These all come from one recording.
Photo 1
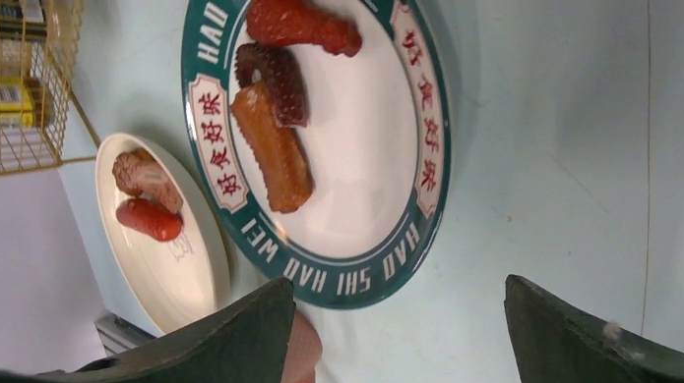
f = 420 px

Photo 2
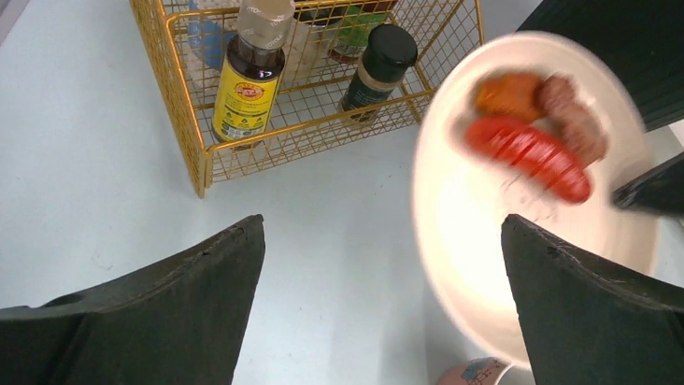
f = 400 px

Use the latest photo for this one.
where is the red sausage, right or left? right
